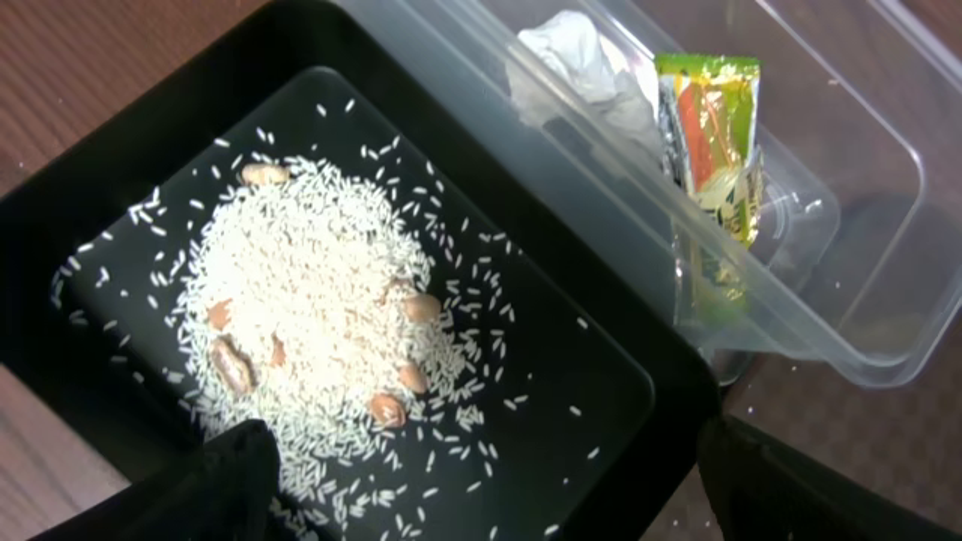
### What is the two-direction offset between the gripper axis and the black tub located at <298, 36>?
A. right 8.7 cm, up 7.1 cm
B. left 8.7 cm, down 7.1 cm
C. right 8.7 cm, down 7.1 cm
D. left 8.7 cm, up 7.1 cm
D

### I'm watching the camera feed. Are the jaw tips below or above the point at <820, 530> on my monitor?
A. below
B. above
B

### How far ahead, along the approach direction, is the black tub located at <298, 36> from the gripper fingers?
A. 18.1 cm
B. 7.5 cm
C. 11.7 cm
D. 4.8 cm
A

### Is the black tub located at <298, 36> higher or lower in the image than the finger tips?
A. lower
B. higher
B

